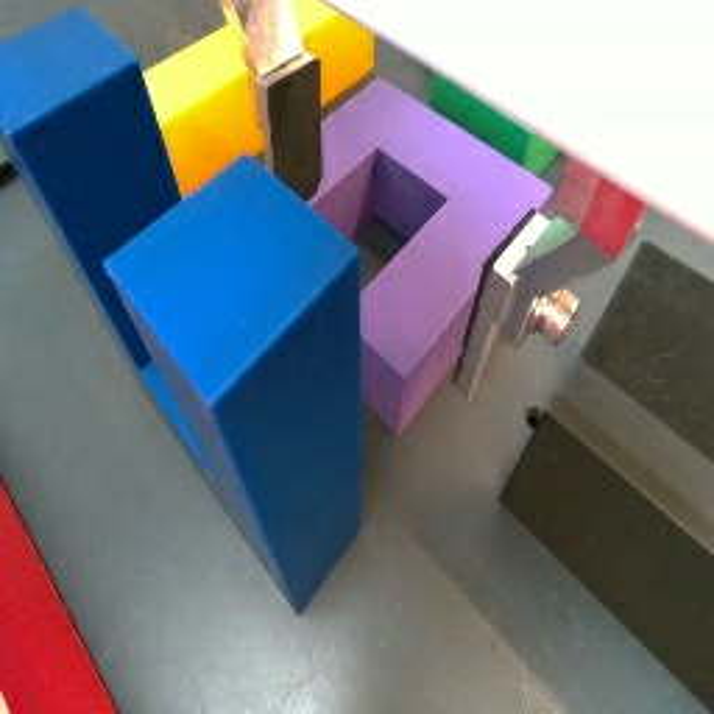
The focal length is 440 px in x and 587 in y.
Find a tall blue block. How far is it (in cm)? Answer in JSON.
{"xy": [244, 302], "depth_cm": 6.6}
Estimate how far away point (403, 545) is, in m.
0.15
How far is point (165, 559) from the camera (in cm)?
14.9
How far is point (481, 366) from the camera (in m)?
0.13
